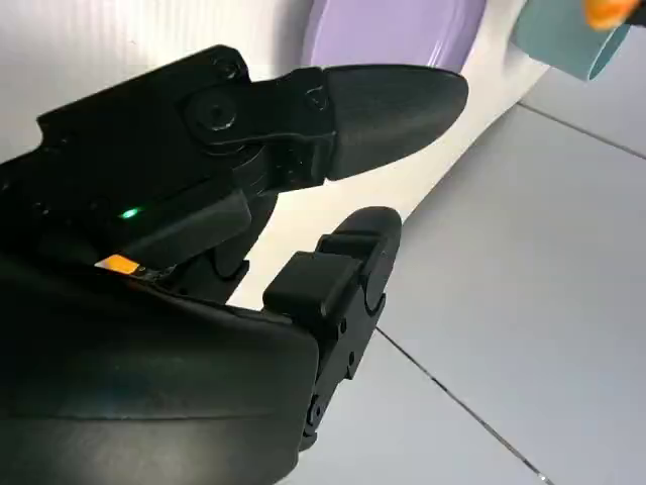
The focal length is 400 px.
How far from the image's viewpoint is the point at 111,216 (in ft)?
0.19

